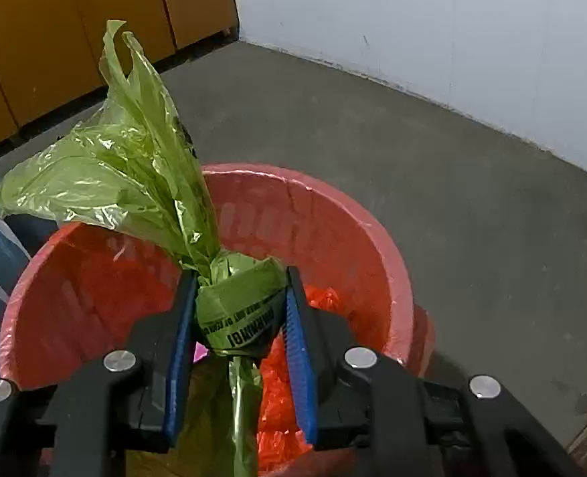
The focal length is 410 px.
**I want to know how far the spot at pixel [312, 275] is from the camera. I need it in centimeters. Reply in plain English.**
From the viewpoint of this photo, the spot at pixel [312, 275] is 37.4 cm away.

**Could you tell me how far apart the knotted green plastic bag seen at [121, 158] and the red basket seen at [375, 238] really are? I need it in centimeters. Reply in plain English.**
Taking depth into account, the knotted green plastic bag seen at [121, 158] and the red basket seen at [375, 238] are 19.4 cm apart.

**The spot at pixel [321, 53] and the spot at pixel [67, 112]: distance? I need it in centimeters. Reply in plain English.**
The real-world distance between the spot at pixel [321, 53] and the spot at pixel [67, 112] is approximately 113.4 cm.

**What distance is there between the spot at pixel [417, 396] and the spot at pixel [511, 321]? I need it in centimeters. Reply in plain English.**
The distance of the spot at pixel [417, 396] from the spot at pixel [511, 321] is about 80.9 cm.

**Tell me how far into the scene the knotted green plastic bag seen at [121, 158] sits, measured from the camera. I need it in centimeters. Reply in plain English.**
From the look of it, the knotted green plastic bag seen at [121, 158] is 12.2 cm from the camera.

